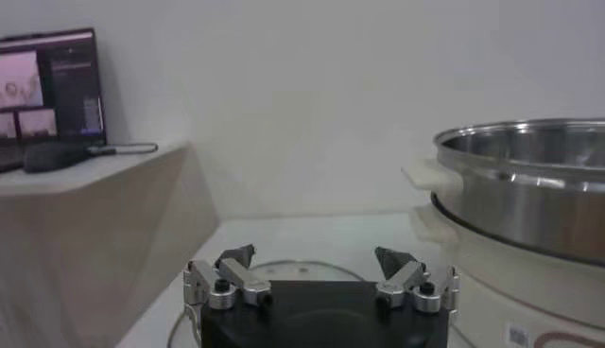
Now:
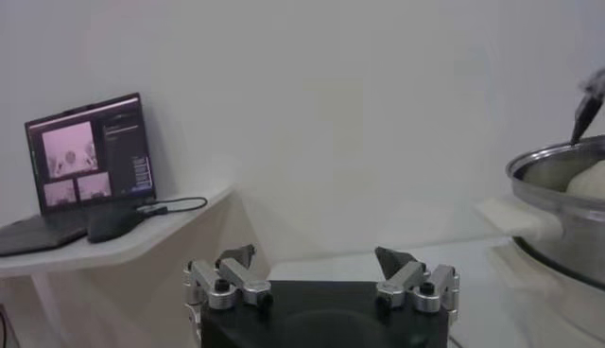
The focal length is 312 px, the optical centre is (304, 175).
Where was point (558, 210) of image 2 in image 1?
[466, 171]
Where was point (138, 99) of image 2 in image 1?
[93, 35]
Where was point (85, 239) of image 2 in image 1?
[21, 170]
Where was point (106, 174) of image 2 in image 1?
[52, 111]
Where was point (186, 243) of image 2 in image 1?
[136, 192]
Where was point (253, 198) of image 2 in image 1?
[208, 152]
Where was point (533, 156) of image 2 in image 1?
[460, 132]
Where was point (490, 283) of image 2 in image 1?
[415, 246]
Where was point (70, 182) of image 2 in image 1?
[10, 115]
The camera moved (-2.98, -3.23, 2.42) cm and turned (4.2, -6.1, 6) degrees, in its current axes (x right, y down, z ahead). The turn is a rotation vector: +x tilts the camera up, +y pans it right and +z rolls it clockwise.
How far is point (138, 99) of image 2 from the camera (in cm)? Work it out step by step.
Same point in image 1: (93, 35)
Lens distortion: small
With the camera's turn undone = (93, 35) rotated by (-4.2, 6.1, -6) degrees = (132, 88)
Disparity in y = 88 − 99 = -11 px
Pixels from centre = 88 − 175 = -87 px
Depth = (focal length × move down − pixels from centre × move ahead) ÷ disparity = (312 × (-3.23) − (-87) × 2.42) ÷ (-11) = (-1007.76 − (-210.54)) ÷ (-11) = -797.22 ÷ (-11) = 72.5 cm
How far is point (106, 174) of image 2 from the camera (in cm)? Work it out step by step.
Same point in image 1: (52, 111)
Lens distortion: small
With the camera's turn undone = (52, 111) rotated by (-4.2, 6.1, -6) degrees = (101, 161)
Disparity in y = 161 − 174 = -13 px
Pixels from centre = 161 − 175 = -14 px
Depth = (focal length × move down − pixels from centre × move ahead) ÷ disparity = (312 × (-3.23) − (-14) × 2.42) ÷ (-13) = (-1007.76 − (-33.88)) ÷ (-13) = -973.88 ÷ (-13) = 74.9 cm
